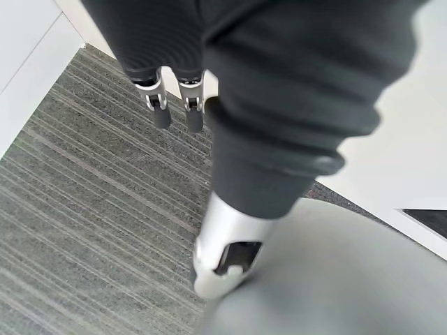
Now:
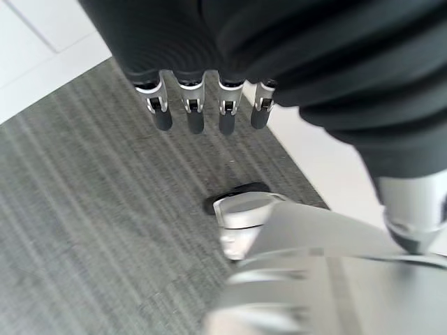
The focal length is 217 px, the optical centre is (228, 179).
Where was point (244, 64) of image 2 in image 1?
on the gripper
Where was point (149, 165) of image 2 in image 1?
[118, 228]
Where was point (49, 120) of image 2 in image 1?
out of view
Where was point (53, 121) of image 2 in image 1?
out of view
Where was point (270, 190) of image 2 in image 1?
hidden
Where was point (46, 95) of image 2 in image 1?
out of view
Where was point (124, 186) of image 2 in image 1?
[100, 263]
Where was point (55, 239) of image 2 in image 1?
out of view
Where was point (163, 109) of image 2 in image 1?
on the gripper
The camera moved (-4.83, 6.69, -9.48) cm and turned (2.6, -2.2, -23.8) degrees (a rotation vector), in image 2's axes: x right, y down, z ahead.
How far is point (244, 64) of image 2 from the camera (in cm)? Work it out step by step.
Same point in image 1: it moves with the camera, so can't triangulate
Estimated depth ~ 6.7 cm
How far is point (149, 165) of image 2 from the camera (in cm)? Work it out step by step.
Same point in image 1: (118, 228)
Lens distortion: small
Corrected for the turn = (118, 228) rotated by (-2.6, 2.2, 23.8) degrees = (115, 191)
Disparity in x = 115 - 149 = -34 px
Pixels from centre = 115 - 228 = -113 px
Depth = (focal length * move right - pixels from centre * move ahead) / disparity = (217 * (-4.83) - (-113) * (-9.48)) / (-34) = (-1048.11 - 1071.24) / (-34) = -2119.35 / (-34) = 62.3 cm
